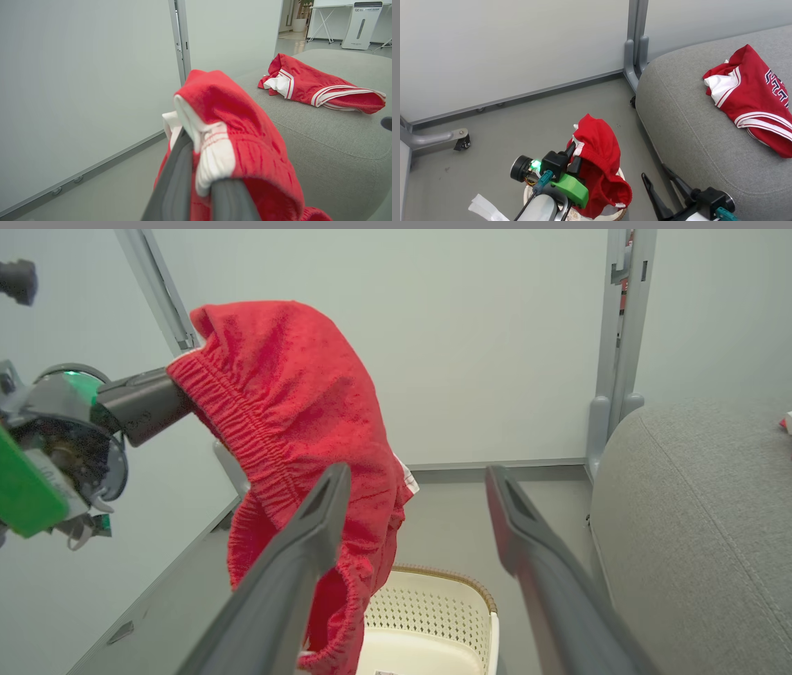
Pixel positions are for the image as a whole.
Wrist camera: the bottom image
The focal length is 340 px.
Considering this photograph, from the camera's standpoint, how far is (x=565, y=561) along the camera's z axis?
73 millimetres

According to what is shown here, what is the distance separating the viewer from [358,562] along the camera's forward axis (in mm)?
173

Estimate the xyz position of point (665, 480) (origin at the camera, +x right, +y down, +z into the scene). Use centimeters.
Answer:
(28.8, 3.0, 35.0)

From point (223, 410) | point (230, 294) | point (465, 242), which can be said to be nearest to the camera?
point (223, 410)

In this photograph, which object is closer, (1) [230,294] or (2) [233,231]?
(2) [233,231]

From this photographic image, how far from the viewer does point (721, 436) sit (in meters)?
0.342

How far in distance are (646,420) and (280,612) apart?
1.707 ft

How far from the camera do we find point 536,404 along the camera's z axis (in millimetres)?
762

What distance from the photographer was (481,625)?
1.606 ft

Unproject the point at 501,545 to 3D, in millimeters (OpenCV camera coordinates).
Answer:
(29, 25, 91)

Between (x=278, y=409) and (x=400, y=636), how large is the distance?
0.540m

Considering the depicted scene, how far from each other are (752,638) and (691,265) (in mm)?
646

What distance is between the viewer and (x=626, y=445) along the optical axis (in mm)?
446

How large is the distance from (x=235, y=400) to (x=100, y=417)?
2.75 inches

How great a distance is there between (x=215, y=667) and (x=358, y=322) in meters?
0.779

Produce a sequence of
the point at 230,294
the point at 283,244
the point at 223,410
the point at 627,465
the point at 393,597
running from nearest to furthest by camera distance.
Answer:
the point at 223,410 → the point at 627,465 → the point at 393,597 → the point at 283,244 → the point at 230,294

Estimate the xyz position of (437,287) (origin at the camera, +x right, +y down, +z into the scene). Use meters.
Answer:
(0.086, -0.338, 0.688)

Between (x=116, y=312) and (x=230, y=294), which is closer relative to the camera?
(x=116, y=312)

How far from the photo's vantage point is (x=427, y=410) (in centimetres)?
83.2

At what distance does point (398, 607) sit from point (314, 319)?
0.505 m

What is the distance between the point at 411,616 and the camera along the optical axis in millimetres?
564

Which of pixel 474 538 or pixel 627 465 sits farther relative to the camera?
pixel 474 538

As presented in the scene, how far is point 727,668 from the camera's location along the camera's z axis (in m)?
0.220
